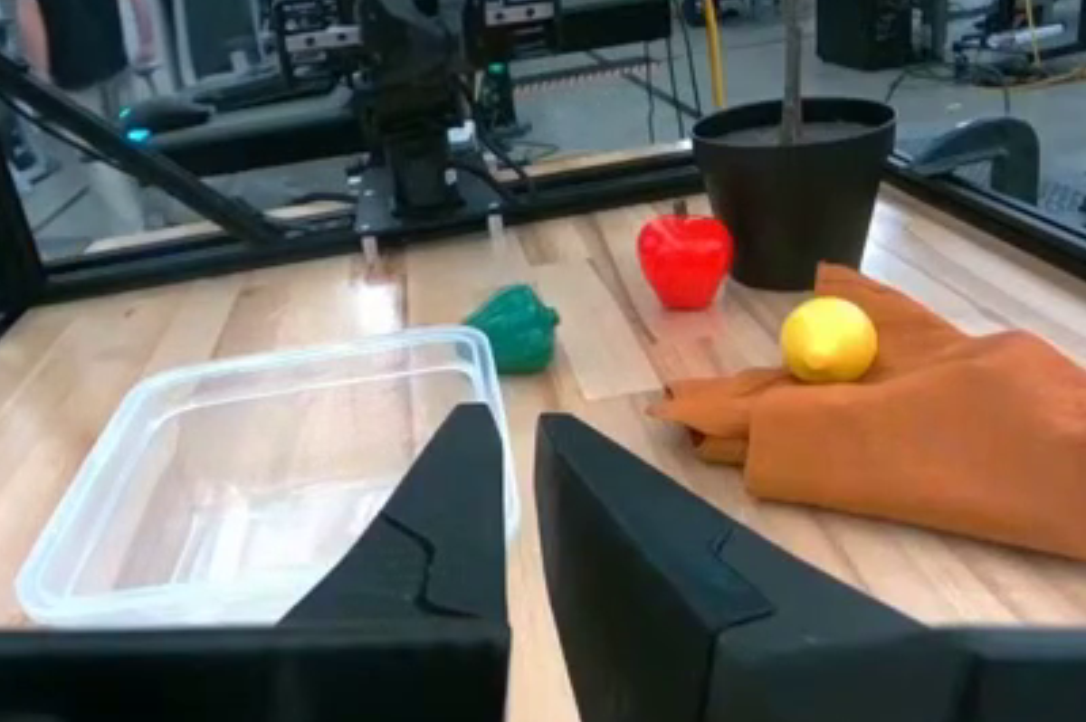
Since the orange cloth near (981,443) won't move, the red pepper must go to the right in the image to meet it.
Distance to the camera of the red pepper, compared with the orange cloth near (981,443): farther.
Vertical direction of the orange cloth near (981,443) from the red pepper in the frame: down
